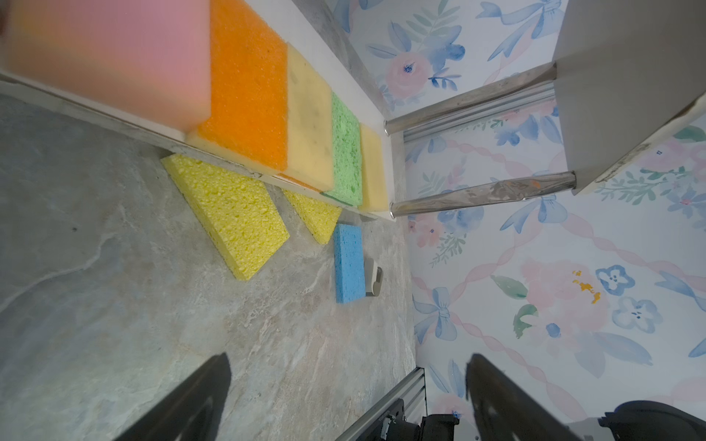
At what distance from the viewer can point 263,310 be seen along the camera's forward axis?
0.27 m

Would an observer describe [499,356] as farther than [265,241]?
Yes

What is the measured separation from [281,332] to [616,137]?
1.247 ft

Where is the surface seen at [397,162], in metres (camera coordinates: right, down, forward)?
(0.153, -0.180, 0.762)

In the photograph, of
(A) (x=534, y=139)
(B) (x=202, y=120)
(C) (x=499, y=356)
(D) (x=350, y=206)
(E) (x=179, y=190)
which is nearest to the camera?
(B) (x=202, y=120)

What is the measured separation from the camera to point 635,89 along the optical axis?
0.19 m

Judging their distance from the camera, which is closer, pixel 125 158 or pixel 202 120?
pixel 202 120

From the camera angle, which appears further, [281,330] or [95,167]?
[281,330]

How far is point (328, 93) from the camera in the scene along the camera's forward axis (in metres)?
0.28

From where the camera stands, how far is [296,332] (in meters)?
0.31

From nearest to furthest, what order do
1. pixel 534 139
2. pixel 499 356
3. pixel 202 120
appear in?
pixel 202 120
pixel 499 356
pixel 534 139

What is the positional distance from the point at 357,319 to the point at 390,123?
356 millimetres

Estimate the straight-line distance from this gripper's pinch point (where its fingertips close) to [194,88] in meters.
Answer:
0.15

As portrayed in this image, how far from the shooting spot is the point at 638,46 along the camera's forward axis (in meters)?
0.18

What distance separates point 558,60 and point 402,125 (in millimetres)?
234

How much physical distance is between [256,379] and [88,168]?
0.22 m

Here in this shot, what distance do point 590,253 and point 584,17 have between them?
54.8 cm

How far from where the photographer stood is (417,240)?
0.83m

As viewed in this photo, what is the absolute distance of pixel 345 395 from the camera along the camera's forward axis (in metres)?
0.39

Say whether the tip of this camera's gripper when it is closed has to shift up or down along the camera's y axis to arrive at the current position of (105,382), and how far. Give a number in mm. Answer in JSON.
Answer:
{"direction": "down", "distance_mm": 46}

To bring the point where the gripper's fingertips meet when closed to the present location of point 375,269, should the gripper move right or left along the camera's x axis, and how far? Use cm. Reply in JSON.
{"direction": "right", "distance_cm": 5.5}

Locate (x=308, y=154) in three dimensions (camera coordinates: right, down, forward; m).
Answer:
(-0.037, -0.062, 0.233)

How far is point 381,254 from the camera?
22.45 inches

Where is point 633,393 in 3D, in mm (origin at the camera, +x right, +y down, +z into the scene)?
(598, 329, 514)

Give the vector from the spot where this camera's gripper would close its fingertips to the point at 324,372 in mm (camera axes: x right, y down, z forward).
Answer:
(-33, 146, 255)

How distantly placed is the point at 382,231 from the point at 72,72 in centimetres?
53.7

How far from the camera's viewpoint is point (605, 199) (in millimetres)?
602
